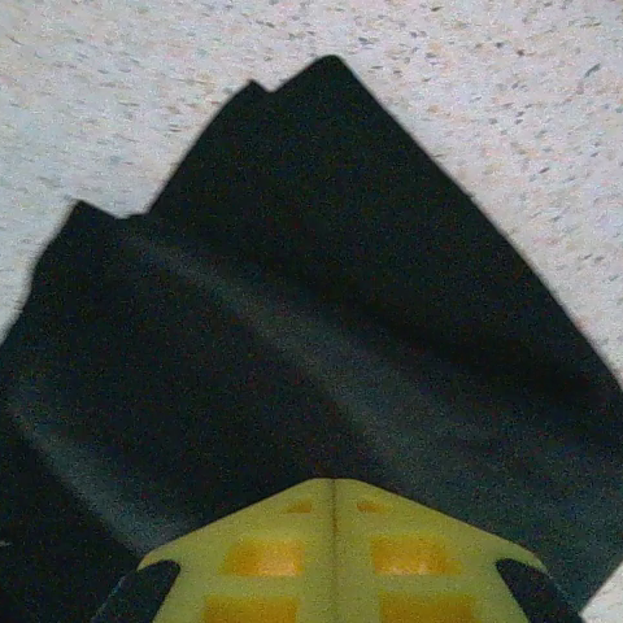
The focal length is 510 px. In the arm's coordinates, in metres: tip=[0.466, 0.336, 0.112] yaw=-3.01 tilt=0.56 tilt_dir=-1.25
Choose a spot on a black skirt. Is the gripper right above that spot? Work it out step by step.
Black skirt: pixel (326, 326)
Going straight down, the gripper lands at: (356, 454)
Error right in the image ≈ -0.007 m
Error up in the image ≈ 0.037 m
Image right, in the arm's axes = (cos(yaw), sin(yaw)) = (cos(-3.01), sin(-3.01)) = (-0.991, -0.131)
Image up, in the arm's axes = (-sin(yaw), cos(yaw)) = (0.131, -0.991)
Move = error right × image right + error up × image up = -0.007 × (-0.991, -0.131) + 0.037 × (0.131, -0.991) = (0.012, -0.036) m
Target = tip + move = (0.466, 0.336) + (0.012, -0.036) = (0.478, 0.300) m
Length of the move = √(0.012² + (-0.036)²) = 0.038 m
Lined up (within 0.02 m)? 0.038 ≥ 0.02, so no
